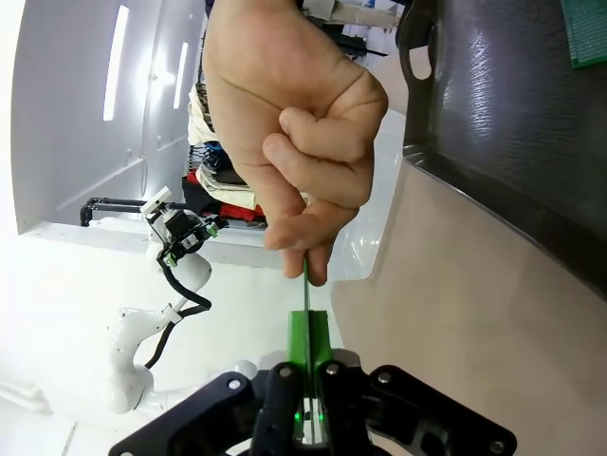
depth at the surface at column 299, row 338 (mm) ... 135
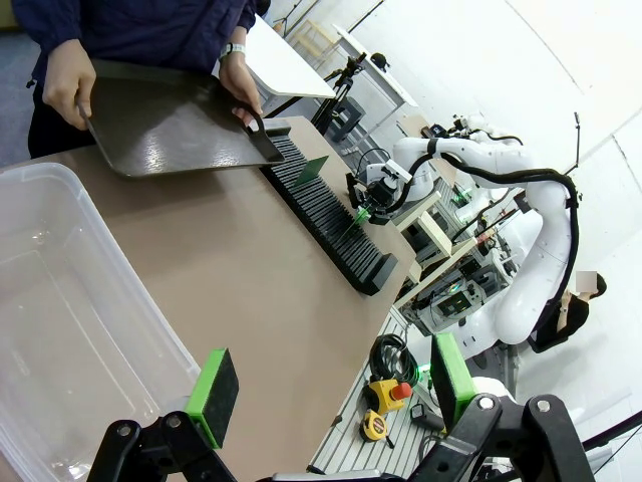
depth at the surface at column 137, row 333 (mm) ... 352
